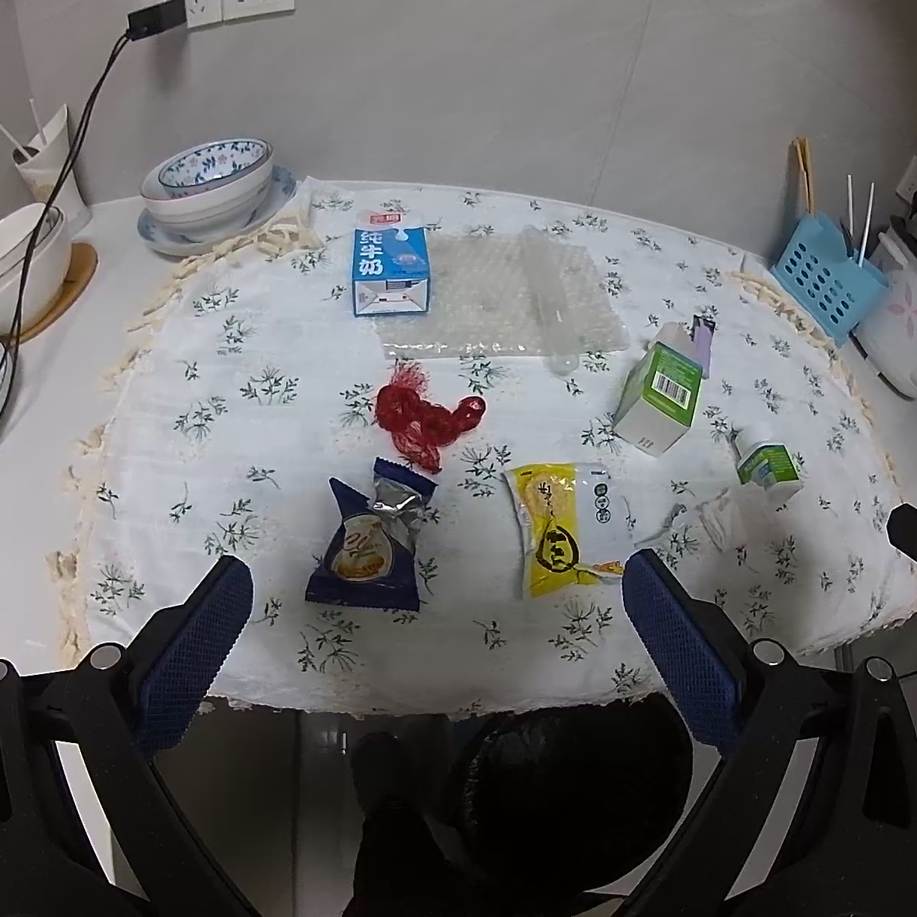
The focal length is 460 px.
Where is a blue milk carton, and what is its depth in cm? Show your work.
Position in the image: (391, 272)
Endpoints: (352, 266), (430, 264)
Apparent size = sqrt((430 - 352)^2 + (266 - 264)^2) = 78 px
Physical size: about 6.4 cm
Distance = focal length * physical size / apparent size = 460 * 6.4 / 78 = 37.7 cm
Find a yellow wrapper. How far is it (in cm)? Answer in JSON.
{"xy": [561, 528], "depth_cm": 29.6}
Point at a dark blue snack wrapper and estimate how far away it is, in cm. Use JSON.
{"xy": [374, 542], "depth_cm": 27.2}
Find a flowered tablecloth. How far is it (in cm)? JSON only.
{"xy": [260, 391], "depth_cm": 34.1}
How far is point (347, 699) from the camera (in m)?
0.240
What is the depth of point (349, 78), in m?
0.400
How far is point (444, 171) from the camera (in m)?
0.508
